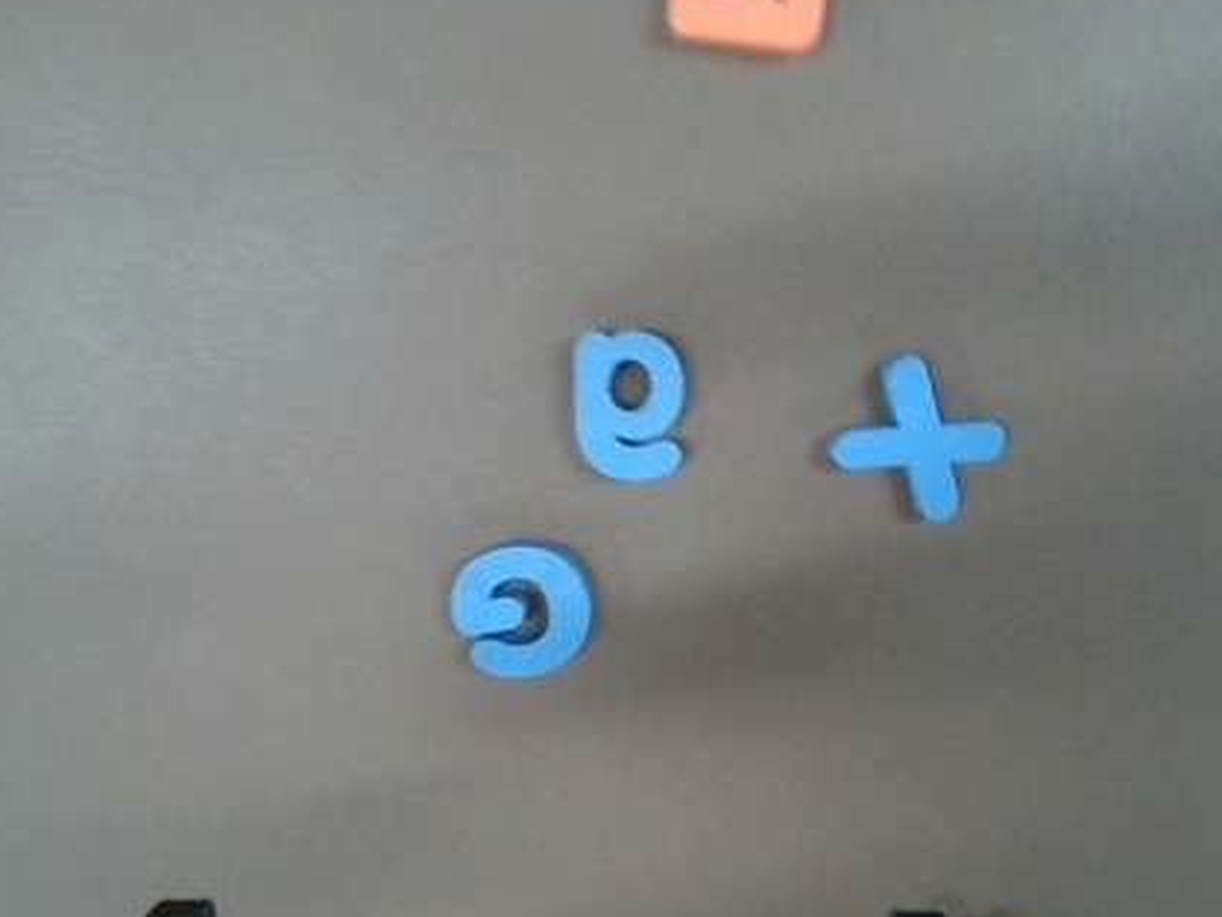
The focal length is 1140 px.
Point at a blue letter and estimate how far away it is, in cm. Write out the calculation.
Position in the image: (625, 443)
Opposite edges: (630, 332), (630, 479)
Span in the image = 479 − 332 = 147 px
True span ≈ 3.2 cm
Distance from the camera = focal length × true span / span in the image = 1140 × 3.2 / 147 = 24.8 cm
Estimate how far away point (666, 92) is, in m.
0.245
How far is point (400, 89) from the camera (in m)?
0.245
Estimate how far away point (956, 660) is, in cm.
27.3
